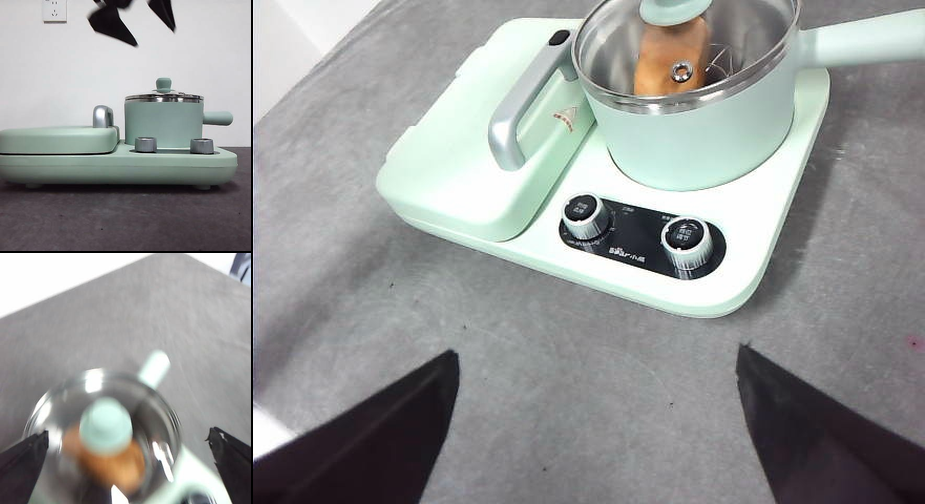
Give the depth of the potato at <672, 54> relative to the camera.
32.8 cm
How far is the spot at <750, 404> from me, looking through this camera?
11.1 cm
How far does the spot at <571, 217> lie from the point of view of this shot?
36.2 cm
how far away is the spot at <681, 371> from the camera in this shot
34.7 cm
